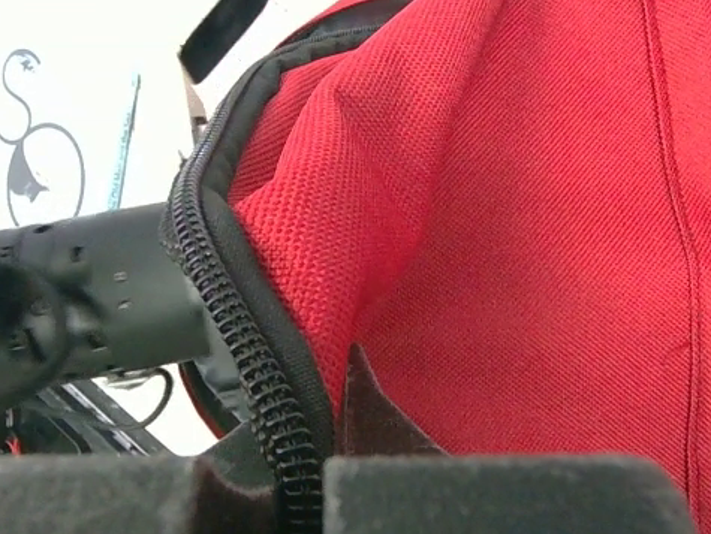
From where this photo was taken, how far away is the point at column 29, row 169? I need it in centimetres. 44.4
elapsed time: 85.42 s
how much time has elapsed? 85.42 s
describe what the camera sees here A close-up of red fabric with a chunky black zipper along its edge, with dark gripper parts at the bottom, a dark cylindrical part at the left and a pale surface with a curly dark design behind.
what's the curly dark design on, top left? It's on the pale, whitish surface in the background.
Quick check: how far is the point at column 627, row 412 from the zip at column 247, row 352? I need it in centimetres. 15.2
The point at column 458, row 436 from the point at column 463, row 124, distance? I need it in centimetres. 9.9
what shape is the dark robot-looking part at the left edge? It's roughly cylindrical, like a thick tube.
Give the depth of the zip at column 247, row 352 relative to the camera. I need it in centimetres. 9.6
